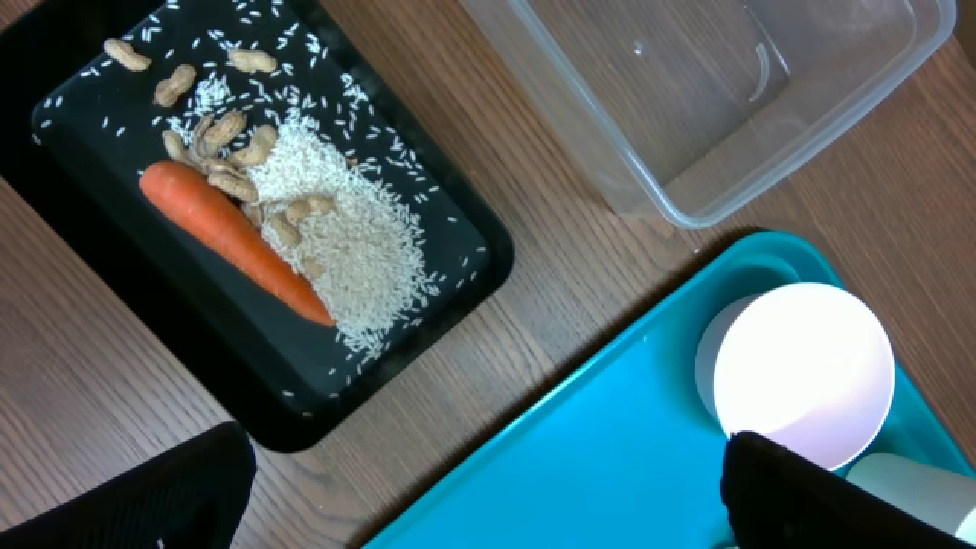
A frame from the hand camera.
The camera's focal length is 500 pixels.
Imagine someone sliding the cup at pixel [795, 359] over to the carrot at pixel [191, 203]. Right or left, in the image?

left

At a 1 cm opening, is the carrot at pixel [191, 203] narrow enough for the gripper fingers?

No.

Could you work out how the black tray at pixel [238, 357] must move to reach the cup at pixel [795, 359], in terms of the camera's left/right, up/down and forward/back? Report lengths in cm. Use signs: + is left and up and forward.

[-36.4, -0.5, +2.4]

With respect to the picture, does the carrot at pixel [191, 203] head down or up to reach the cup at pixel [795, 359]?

down

